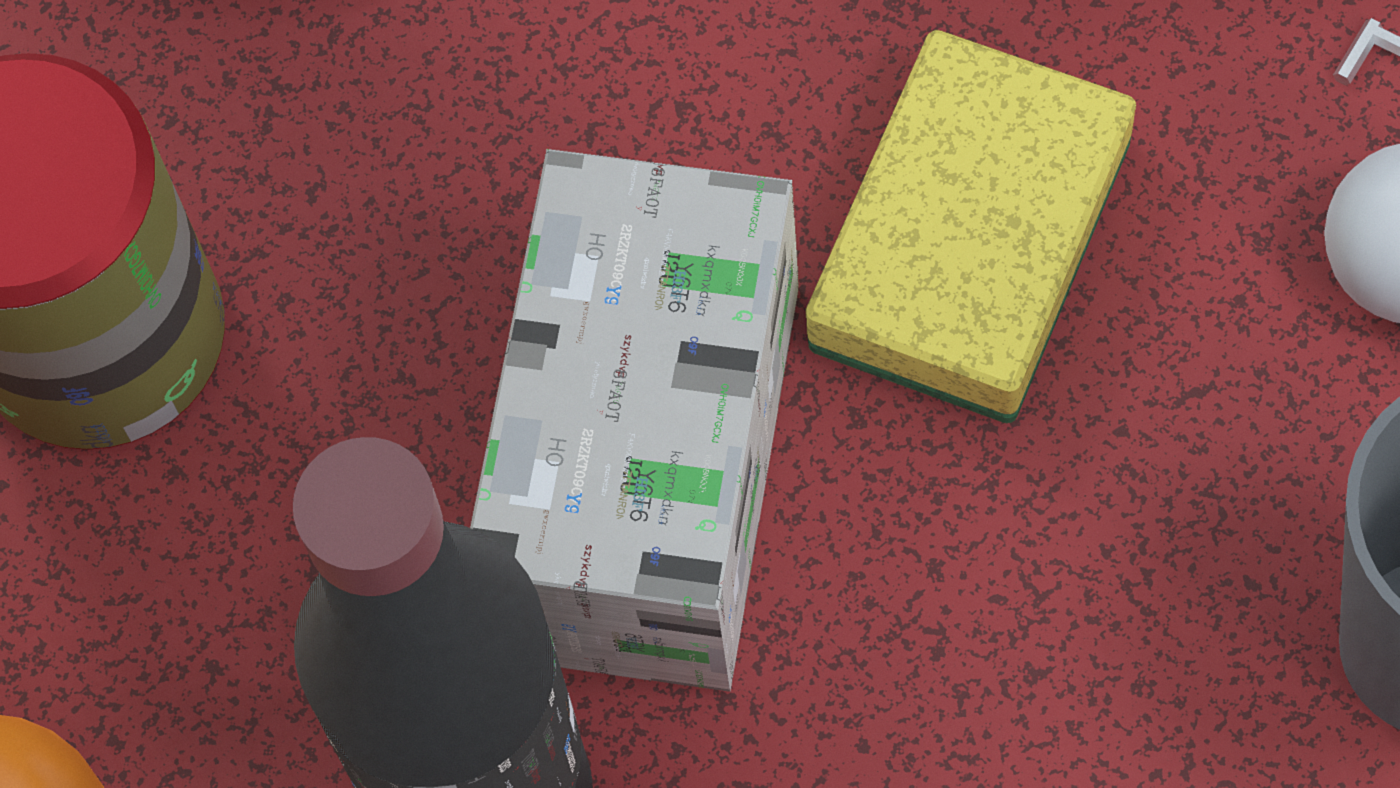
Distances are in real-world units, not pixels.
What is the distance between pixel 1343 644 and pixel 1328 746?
3.0 centimetres

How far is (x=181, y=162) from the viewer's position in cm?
101.2

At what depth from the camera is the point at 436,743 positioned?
0.791 meters

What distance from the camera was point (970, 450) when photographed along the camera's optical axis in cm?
96.5

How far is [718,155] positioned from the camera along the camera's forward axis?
3.293 feet

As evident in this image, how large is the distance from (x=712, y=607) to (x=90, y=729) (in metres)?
0.191

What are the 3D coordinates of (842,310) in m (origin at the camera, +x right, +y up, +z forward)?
(0.040, 0.023, 0.953)

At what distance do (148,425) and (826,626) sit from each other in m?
0.201

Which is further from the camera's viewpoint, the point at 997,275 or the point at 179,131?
the point at 179,131

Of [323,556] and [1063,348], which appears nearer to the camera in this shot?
[323,556]

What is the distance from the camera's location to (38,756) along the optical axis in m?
0.887

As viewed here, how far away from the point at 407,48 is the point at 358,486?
325mm

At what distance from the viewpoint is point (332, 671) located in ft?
2.565

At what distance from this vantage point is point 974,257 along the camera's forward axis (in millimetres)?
957

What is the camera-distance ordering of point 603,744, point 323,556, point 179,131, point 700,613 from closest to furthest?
point 323,556 → point 700,613 → point 603,744 → point 179,131

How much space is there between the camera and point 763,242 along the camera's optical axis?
35.90 inches

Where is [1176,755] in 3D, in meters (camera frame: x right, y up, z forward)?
(0.130, -0.099, 0.928)
